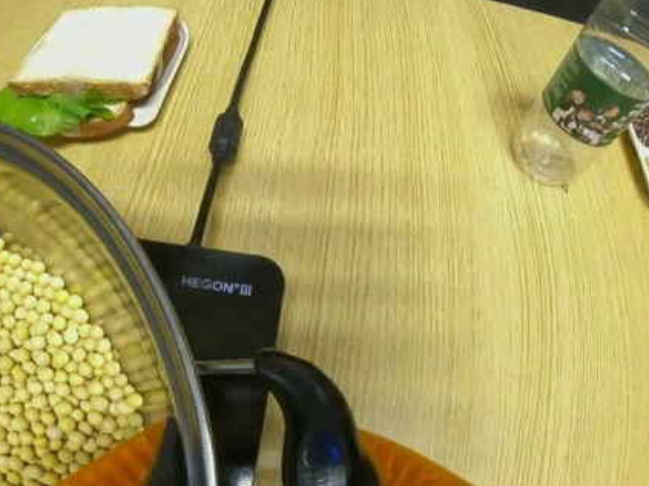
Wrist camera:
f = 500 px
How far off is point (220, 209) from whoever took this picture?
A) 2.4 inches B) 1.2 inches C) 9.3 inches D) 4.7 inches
C) 9.3 inches
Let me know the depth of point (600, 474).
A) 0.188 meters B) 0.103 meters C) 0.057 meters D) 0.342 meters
A) 0.188 meters
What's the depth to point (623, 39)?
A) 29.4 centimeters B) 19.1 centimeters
B) 19.1 centimeters
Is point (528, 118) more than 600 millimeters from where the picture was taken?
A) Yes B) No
B) No
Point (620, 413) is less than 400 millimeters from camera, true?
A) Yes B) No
A) Yes
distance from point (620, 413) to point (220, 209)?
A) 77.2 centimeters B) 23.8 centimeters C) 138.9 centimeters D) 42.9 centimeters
B) 23.8 centimeters
